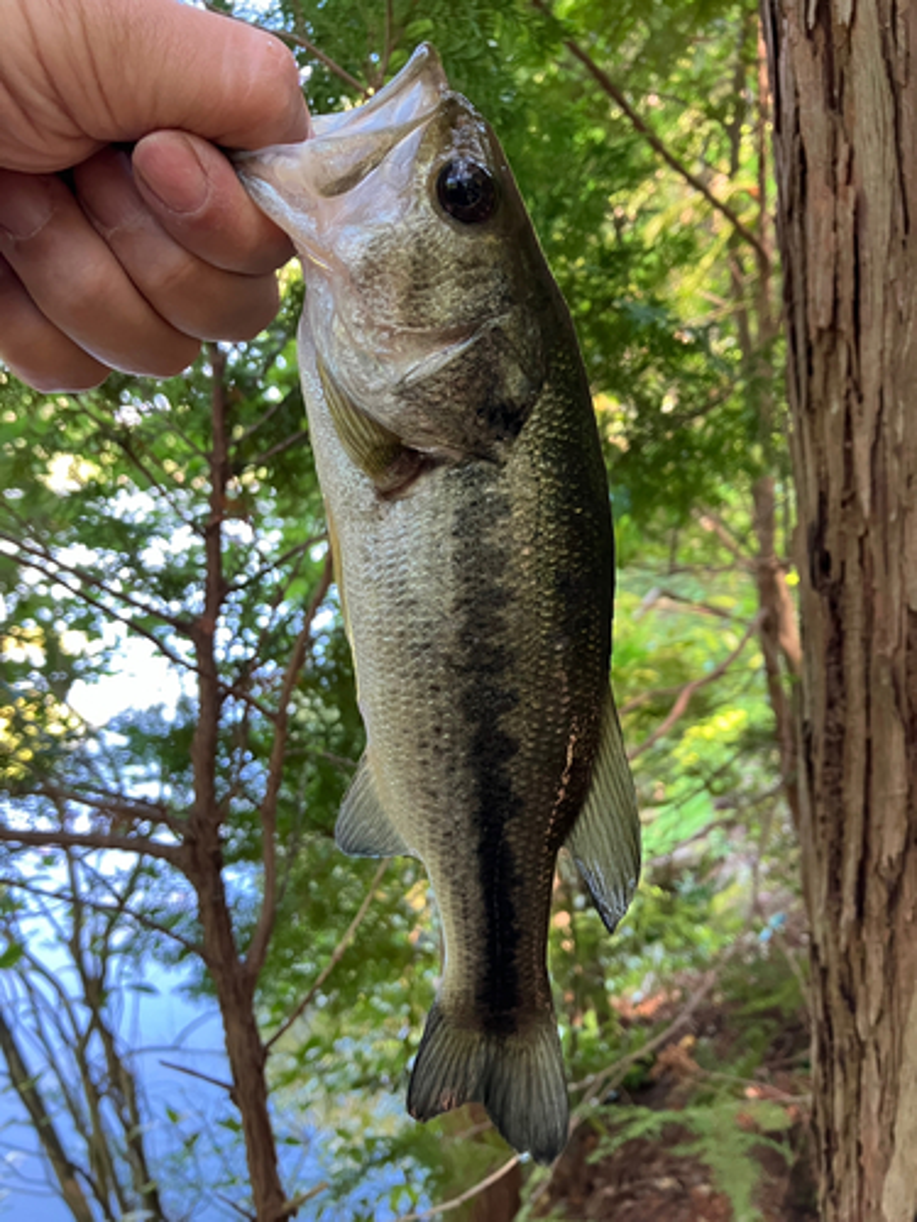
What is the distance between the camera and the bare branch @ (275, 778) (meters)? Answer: Somewhere near 0.842 meters.
